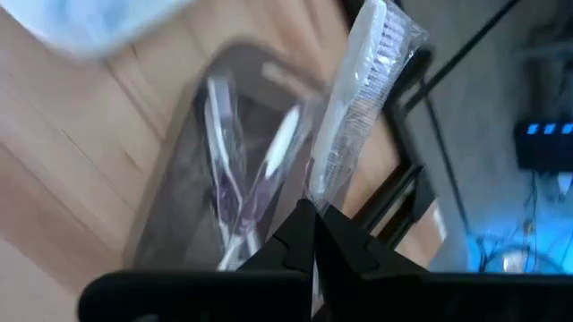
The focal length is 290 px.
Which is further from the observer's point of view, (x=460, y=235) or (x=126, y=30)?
(x=460, y=235)

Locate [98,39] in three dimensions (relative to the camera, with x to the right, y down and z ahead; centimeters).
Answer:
(-8.9, -5.8, 13.6)

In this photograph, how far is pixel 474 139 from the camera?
7.932 ft

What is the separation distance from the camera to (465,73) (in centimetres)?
225.0

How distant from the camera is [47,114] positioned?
0.623ft

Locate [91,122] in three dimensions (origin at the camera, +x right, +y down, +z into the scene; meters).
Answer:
(-0.138, -0.028, 0.204)

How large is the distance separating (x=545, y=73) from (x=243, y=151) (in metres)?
3.866

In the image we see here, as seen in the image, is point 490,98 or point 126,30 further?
point 490,98

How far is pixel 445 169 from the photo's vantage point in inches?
86.15

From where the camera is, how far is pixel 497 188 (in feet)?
9.041

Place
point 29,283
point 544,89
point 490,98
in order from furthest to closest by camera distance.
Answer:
point 544,89 > point 490,98 > point 29,283

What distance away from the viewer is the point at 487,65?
97.06 inches

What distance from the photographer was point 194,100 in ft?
0.800

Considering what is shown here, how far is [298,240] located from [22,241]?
211 mm

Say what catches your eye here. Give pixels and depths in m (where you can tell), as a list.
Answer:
- wrapped toothbrush [353, 113]
- dark tray [201, 161]: 0.251 m

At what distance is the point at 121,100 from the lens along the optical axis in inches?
8.40

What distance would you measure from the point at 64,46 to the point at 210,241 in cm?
18.2

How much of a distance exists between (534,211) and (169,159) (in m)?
4.154
